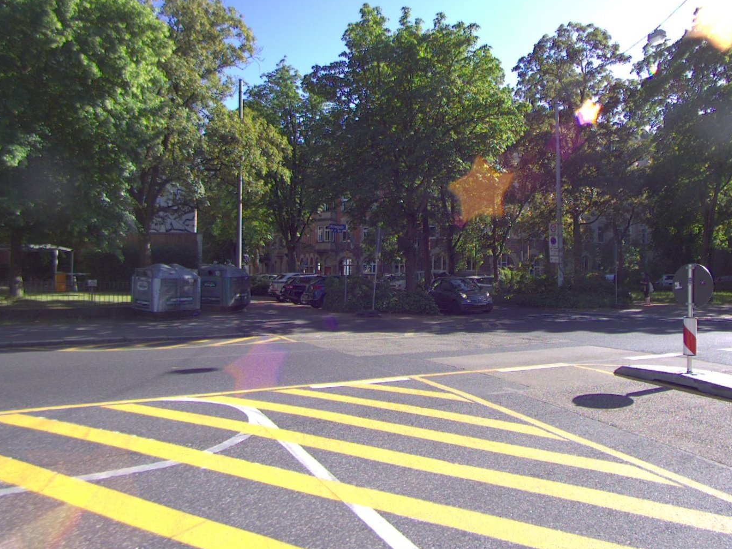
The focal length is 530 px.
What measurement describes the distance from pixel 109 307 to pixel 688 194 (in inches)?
1139

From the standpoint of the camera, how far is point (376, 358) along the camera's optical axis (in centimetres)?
903

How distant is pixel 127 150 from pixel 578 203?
22.4m

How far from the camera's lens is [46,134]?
16.3 meters

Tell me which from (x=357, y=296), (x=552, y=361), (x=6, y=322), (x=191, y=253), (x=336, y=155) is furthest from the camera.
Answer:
(x=191, y=253)

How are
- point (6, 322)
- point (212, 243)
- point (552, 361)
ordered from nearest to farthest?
1. point (552, 361)
2. point (6, 322)
3. point (212, 243)

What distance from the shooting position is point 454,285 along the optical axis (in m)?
22.2

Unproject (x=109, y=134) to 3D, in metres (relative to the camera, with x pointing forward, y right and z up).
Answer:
(16.43, -7.76, 4.10)

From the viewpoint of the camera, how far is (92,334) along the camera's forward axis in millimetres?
12663

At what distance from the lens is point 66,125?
1652 centimetres

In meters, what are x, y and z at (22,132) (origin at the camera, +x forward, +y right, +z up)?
(15.69, -9.83, 3.93)

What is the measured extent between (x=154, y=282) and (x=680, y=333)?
13.8m

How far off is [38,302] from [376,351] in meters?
12.2

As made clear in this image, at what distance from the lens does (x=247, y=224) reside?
46.5 metres

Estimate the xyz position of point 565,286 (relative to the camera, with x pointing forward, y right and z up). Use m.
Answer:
(25.57, 9.86, -0.56)

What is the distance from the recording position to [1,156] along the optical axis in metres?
14.1

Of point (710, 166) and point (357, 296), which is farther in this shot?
point (710, 166)

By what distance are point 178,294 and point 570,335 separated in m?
11.4

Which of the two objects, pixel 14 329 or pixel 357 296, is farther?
pixel 357 296

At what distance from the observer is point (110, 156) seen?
672 inches

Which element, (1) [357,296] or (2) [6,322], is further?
(1) [357,296]

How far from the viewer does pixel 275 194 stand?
3601 cm

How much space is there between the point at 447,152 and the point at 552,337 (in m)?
6.98
